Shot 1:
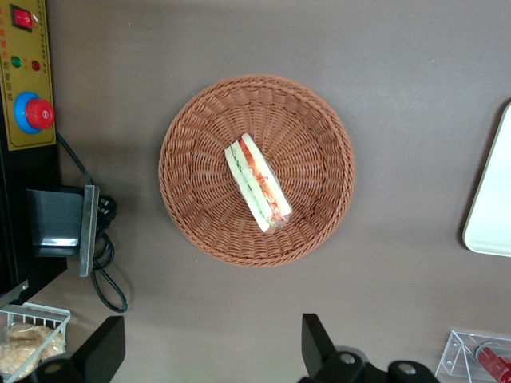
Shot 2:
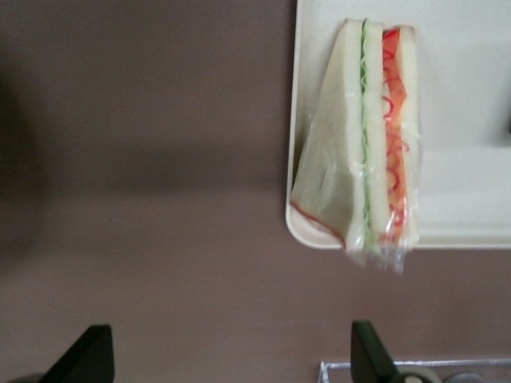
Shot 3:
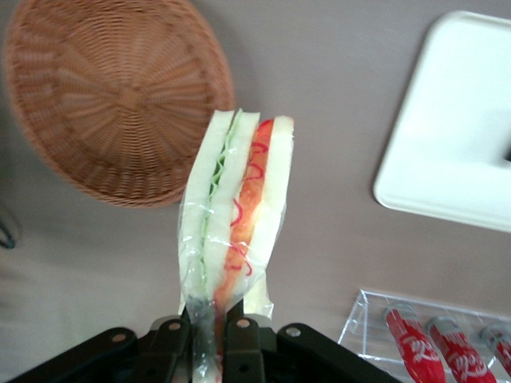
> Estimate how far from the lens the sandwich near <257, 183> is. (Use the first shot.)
Looks like 42.6cm.
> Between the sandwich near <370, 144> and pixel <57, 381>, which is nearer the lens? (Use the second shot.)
Pixel <57, 381>.
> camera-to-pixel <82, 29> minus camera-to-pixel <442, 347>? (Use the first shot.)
I'd say -13.1cm.
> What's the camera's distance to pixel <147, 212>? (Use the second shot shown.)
Approximately 34.9cm.
